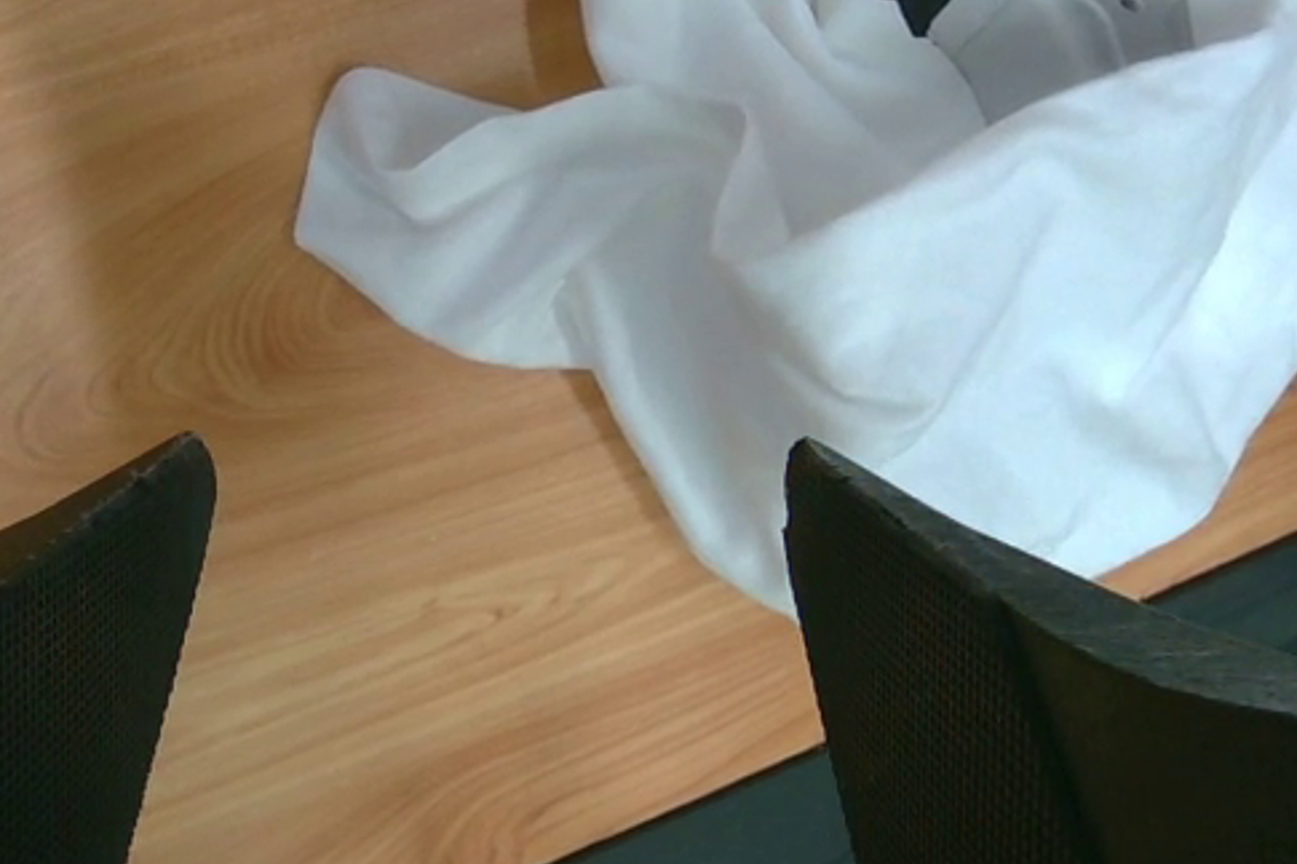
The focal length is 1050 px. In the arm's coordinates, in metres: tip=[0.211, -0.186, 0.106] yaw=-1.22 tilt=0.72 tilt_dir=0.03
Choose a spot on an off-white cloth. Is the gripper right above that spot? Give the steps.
Off-white cloth: pixel (1046, 314)
Where the gripper would land: (386, 345)
Offset right in the image ≈ 0.131 m
Offset up in the image ≈ 0.013 m
Image right, in the arm's axes = (cos(yaw), sin(yaw)) = (cos(-1.22), sin(-1.22)) = (0.344, -0.939)
Image up, in the arm's axes = (-sin(yaw), cos(yaw)) = (0.939, 0.344)
Move = offset right · image right + offset up · image up = 0.131 · (0.344, -0.939) + 0.013 · (0.939, 0.344) = (0.057, -0.119) m
New position = tip + move = (0.211, -0.186) + (0.057, -0.119) = (0.268, -0.305) m
Length of the move = √(0.057² + (-0.119)²) = 0.132 m
Lined up (within 0.02 m)? 0.132 ≥ 0.02, so no
